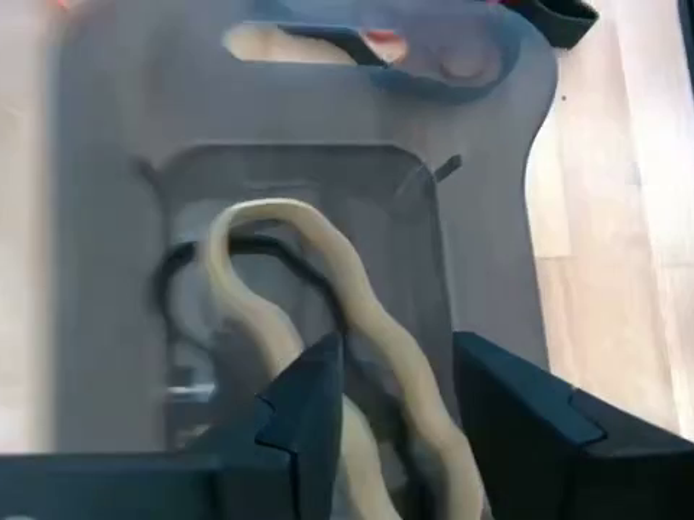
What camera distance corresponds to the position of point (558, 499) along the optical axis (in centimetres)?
6.2

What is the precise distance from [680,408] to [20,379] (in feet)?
0.929

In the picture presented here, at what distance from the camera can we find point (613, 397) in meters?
0.214

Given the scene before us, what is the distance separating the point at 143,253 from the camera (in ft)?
0.599

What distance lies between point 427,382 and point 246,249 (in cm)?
8.8

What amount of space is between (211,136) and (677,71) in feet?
0.843

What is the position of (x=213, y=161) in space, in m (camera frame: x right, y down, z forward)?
(-0.055, -0.041, 0.195)

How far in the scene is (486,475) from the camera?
86 mm

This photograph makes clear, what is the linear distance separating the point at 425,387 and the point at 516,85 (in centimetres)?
11.3

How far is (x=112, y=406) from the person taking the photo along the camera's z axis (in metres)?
0.170

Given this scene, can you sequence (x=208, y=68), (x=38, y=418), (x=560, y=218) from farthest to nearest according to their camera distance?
(x=560, y=218) → (x=208, y=68) → (x=38, y=418)

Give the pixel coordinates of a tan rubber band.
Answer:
(356, 293)

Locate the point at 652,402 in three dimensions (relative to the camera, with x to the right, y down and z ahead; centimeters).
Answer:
(14.5, 6.8, 21.8)

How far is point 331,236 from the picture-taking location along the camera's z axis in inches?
7.19

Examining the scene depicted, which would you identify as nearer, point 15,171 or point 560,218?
point 15,171

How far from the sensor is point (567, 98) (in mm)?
241

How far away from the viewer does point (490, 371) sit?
8.2cm

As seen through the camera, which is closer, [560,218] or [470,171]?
[470,171]
